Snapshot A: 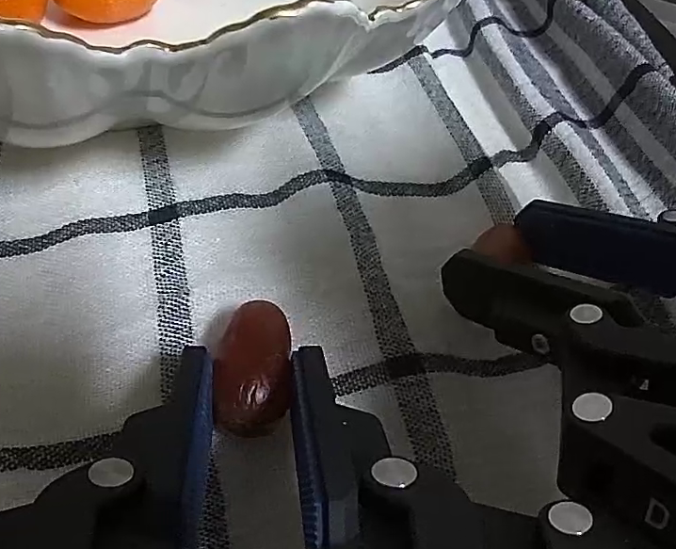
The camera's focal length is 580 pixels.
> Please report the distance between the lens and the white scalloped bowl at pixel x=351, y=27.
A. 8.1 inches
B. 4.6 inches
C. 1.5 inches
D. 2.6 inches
B. 4.6 inches
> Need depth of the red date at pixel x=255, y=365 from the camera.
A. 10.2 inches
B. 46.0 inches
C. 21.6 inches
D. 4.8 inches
D. 4.8 inches
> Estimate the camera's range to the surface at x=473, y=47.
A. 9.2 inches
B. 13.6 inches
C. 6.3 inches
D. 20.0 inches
A. 9.2 inches
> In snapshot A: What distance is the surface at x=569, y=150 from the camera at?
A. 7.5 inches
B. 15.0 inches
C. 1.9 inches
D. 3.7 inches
A. 7.5 inches
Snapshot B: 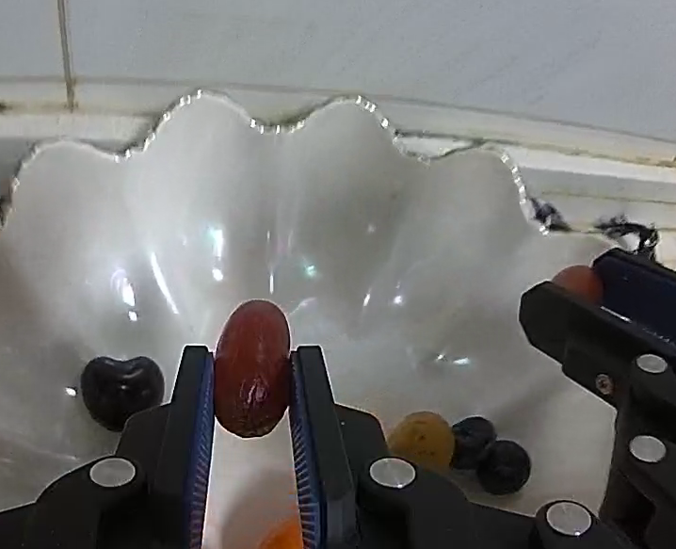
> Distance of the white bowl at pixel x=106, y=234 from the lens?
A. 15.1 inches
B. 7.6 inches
B. 7.6 inches
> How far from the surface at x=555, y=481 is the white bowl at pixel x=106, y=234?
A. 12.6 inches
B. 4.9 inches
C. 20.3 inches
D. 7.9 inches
D. 7.9 inches
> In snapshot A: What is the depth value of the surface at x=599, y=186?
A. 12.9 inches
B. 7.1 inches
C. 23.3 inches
B. 7.1 inches
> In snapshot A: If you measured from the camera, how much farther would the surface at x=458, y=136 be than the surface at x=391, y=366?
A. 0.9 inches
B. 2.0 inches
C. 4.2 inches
B. 2.0 inches
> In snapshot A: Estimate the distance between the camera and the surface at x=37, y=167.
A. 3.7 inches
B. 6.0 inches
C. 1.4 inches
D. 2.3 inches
B. 6.0 inches
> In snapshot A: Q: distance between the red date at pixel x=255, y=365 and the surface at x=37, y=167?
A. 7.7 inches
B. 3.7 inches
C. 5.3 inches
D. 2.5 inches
B. 3.7 inches
